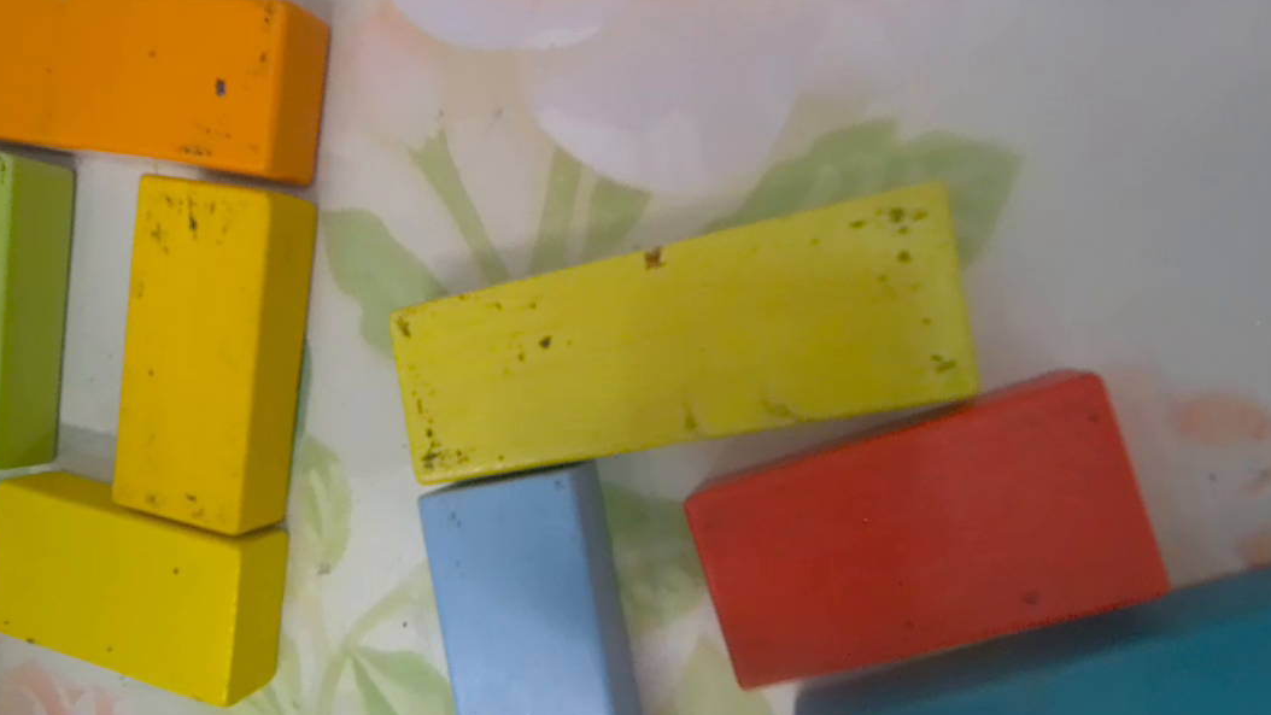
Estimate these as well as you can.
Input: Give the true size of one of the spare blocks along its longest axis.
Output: 2.3 inches or so.
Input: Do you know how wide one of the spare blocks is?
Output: It measures about 1.2 inches.
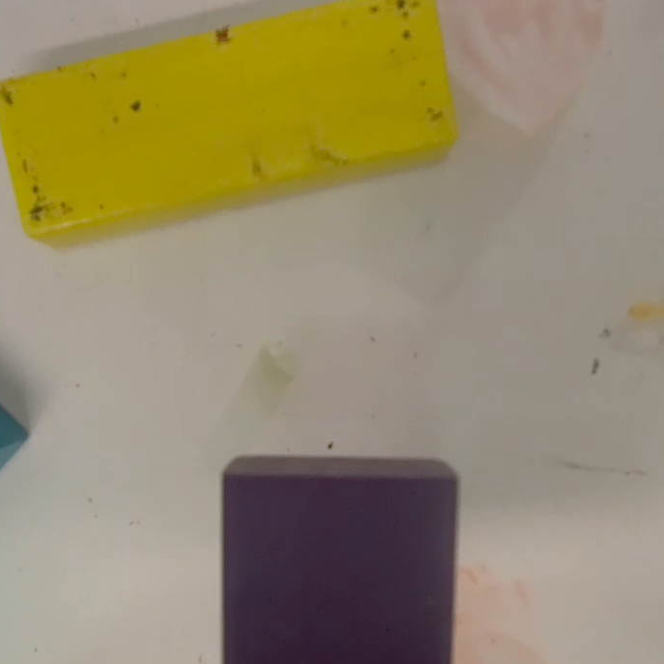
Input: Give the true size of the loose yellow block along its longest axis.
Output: 3.5 inches or so.
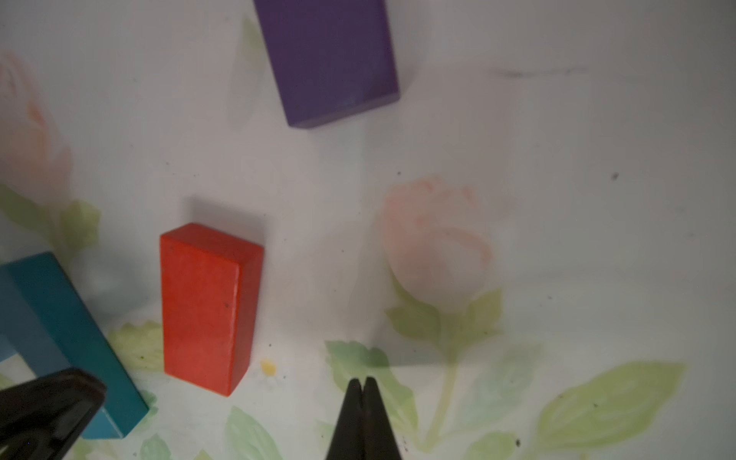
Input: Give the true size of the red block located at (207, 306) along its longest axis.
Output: 2.3 inches or so.
